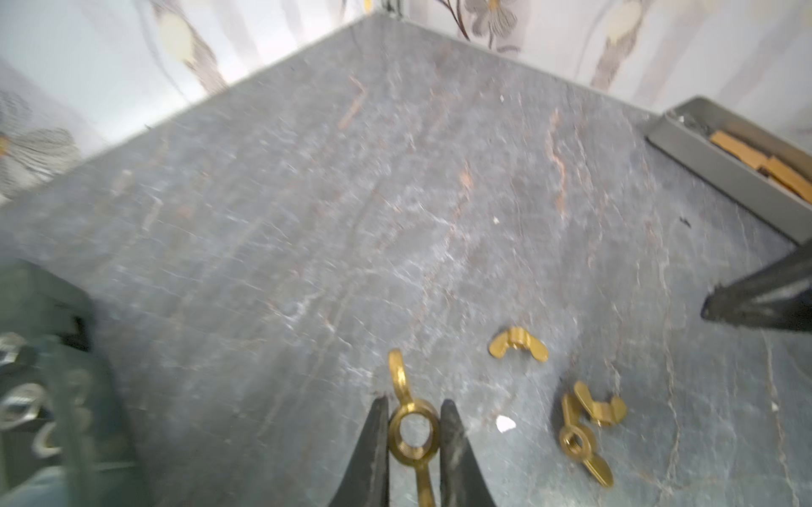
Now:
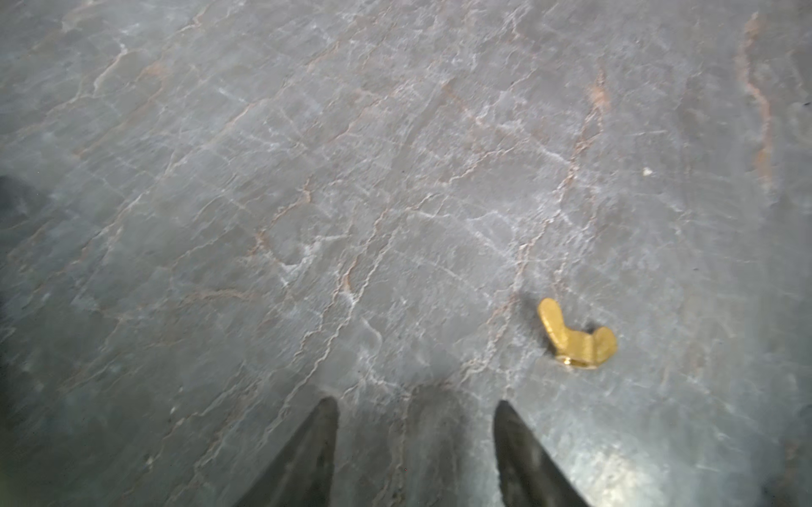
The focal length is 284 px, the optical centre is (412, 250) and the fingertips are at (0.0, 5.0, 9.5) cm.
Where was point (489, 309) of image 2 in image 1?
[411, 317]
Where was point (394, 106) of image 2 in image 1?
[342, 208]
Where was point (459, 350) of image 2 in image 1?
[396, 343]
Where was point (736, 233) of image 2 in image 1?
[546, 246]
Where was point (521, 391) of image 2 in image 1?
[432, 357]
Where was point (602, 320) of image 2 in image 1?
[473, 310]
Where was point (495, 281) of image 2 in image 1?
[413, 301]
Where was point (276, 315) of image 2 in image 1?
[288, 346]
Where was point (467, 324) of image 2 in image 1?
[399, 328]
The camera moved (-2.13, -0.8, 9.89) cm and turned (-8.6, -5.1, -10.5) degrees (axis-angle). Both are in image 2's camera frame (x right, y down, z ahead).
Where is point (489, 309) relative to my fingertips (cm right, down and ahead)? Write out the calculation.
In image 1: (411, 317)
Lens distortion: small
Without the rotation = (411, 317) rotated by (8.6, 5.1, 10.5) degrees = (428, 275)
Parallax in x = 428 - 489 = -61 px
Pixels from centre = 428 - 412 = 16 px
Depth = (focal length · move right - pixels from centre · move ahead) / parallax = (284 · (-2.13) - 16 · 9.89) / (-61) = (-604.92 - 158.24) / (-61) = -763.16 / (-61) = 12.5 cm
Right of the camera ≈ 3.4 cm
Down from the camera ≈ 2.4 cm
From the fingertips = (right, down, depth) - fingertips = (3.4, 2.4, 12.5) - (0.0, 5.0, 9.5) = (3.4, -2.6, 3.0) cm
Between the fingers? no
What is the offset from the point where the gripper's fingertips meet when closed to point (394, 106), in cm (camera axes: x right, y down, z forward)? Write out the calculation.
In image 1: (342, 208)
Lens distortion: small, but non-square pixels can throw off triangulation
Depth by eye ≈ 16.8 cm
Right of the camera ≈ -1.1 cm
Down from the camera ≈ -8.0 cm
From the fingertips = (right, down, depth) - fingertips = (-1.1, -8.0, 16.8) - (0.0, 5.0, 9.5) = (-1.1, -13.0, 7.3) cm
Between the fingers? no
